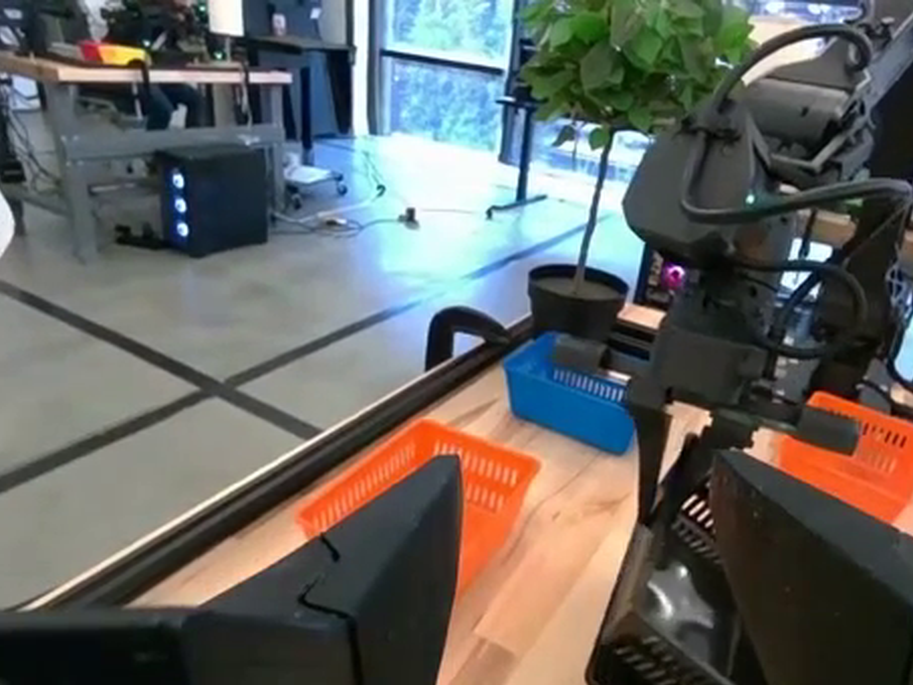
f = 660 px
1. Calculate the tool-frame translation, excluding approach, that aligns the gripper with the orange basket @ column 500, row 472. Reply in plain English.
The alignment correction needed for the orange basket @ column 500, row 472 in gripper coordinates is 1.2 in to the left and 7.8 in down.
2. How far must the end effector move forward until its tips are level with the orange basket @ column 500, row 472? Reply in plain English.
14.2 in forward.
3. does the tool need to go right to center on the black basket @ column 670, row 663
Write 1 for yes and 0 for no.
1
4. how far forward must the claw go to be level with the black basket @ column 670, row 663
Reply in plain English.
Estimated 6.2 in.
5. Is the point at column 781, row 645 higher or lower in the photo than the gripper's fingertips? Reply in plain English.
The point at column 781, row 645 is lower in the photo.
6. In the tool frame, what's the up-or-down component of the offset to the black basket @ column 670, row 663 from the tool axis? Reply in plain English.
That's 7.5 in down, gripper frame.
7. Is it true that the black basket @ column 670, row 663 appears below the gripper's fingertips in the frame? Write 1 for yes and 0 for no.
1.
